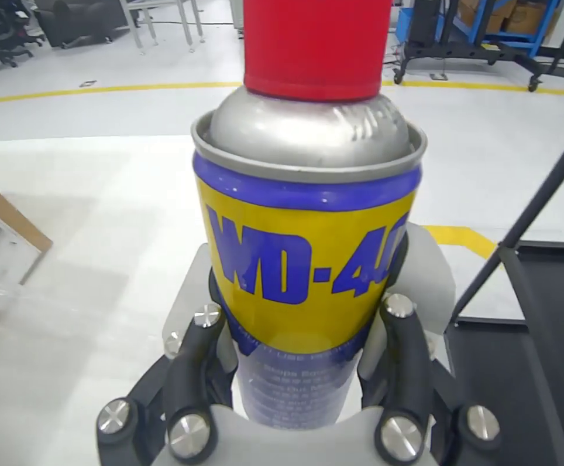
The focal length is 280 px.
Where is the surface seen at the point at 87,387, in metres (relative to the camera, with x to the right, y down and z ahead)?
(-0.168, 0.132, 0.237)

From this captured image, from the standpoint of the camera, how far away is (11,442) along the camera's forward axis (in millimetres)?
213

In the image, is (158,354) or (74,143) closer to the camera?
(158,354)

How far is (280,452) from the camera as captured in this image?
54 millimetres

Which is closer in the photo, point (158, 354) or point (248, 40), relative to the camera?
point (248, 40)

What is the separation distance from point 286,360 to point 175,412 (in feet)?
0.120

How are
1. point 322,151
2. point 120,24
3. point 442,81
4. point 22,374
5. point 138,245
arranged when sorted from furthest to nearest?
point 120,24 > point 442,81 > point 138,245 > point 22,374 > point 322,151

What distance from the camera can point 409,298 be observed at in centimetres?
8.4

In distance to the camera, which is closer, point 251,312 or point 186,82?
point 251,312

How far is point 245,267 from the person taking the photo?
74mm

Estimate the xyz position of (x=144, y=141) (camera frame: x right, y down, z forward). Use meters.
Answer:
(-0.230, -0.150, 0.478)

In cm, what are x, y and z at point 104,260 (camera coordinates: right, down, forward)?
(-20.1, 3.1, 32.3)

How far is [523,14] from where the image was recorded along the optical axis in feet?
6.158

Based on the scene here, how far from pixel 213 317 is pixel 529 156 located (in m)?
1.987

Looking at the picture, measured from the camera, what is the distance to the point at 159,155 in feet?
1.473

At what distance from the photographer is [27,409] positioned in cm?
22.9

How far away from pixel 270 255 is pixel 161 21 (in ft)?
16.308

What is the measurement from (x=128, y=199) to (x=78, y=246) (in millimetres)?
84

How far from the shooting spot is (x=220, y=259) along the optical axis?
80mm

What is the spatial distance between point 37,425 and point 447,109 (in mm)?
2271

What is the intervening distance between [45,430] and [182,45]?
362.7cm

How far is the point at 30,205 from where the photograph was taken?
402 mm

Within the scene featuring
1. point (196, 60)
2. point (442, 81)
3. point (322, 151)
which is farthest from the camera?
point (196, 60)
